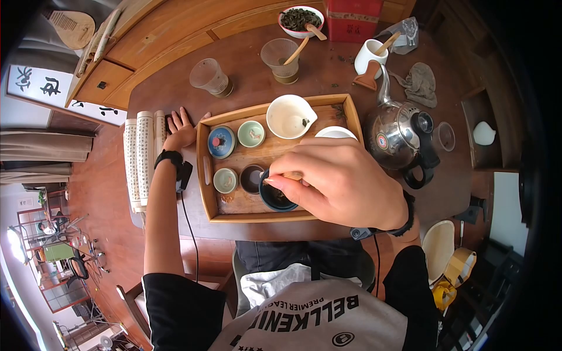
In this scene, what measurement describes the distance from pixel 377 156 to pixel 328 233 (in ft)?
0.828

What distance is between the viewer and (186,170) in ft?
1.293

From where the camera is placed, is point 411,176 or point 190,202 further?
point 190,202

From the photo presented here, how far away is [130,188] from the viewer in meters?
0.430

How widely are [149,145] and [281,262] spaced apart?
508 mm

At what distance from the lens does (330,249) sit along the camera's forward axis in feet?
1.441

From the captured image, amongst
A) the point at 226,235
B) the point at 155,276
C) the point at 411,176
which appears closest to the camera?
the point at 155,276

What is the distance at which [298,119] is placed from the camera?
364 mm

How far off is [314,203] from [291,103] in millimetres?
222

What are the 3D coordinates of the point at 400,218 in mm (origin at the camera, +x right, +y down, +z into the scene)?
(147, 38, 143)

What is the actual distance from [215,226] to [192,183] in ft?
0.442

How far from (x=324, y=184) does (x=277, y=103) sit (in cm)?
22.7

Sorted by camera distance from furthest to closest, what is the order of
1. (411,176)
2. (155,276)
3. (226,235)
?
(226,235), (411,176), (155,276)

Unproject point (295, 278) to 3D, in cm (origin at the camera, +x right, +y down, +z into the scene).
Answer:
(9.6, 25.7, 42.3)

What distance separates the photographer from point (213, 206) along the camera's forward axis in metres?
0.425

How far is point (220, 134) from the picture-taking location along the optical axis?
381 millimetres

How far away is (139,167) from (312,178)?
46.4cm

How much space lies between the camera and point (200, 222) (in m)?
0.473

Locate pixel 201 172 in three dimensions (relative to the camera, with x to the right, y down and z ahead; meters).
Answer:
(-0.137, -0.023, 0.406)

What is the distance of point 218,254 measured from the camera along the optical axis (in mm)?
1171

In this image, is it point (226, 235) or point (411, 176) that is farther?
point (226, 235)

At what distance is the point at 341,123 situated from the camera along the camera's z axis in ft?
1.134
